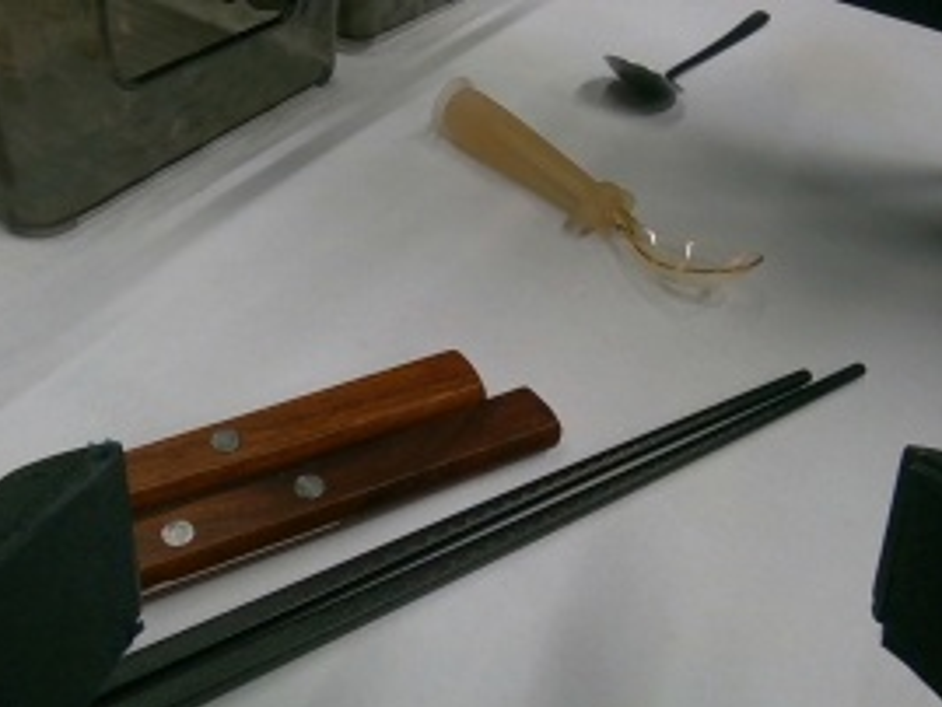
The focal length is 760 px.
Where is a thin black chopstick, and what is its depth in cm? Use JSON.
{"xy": [187, 670], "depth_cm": 13.3}
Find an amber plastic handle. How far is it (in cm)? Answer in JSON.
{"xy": [478, 120], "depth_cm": 26.6}
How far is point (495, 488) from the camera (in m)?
0.172
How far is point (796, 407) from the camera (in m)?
0.209
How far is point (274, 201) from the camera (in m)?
0.235
